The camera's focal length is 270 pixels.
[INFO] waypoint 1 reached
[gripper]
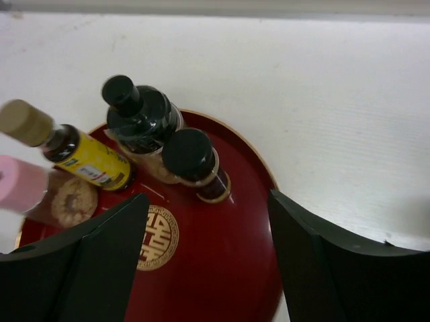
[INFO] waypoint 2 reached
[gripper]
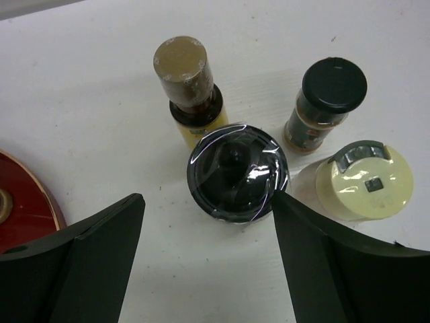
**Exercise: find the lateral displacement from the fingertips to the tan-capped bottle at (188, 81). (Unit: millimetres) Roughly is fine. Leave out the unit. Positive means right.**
-9

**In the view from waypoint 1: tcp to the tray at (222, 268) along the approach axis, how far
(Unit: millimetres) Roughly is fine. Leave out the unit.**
10

